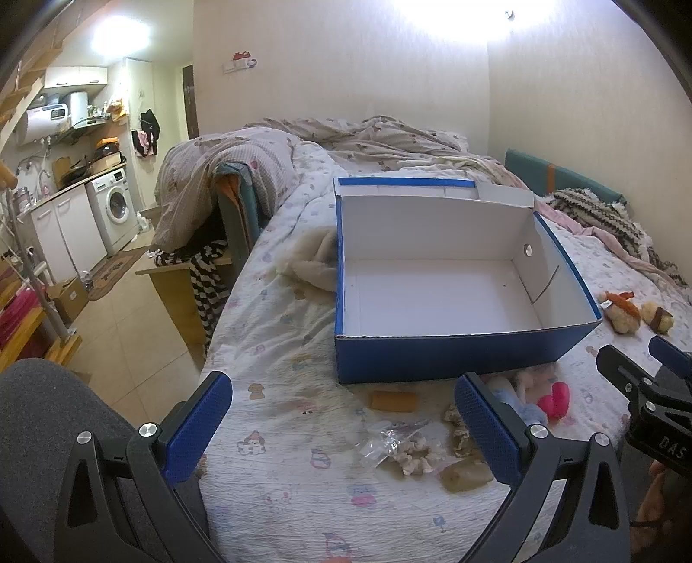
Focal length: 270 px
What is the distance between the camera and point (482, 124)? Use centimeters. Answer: 151.6 centimeters
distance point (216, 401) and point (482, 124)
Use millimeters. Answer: 2244 millimeters
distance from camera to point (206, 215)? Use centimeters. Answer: 64.9 centimeters
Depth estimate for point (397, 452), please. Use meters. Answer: 0.227 meters
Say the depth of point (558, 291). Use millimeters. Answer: 309 millimeters
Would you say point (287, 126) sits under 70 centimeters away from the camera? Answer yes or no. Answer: no
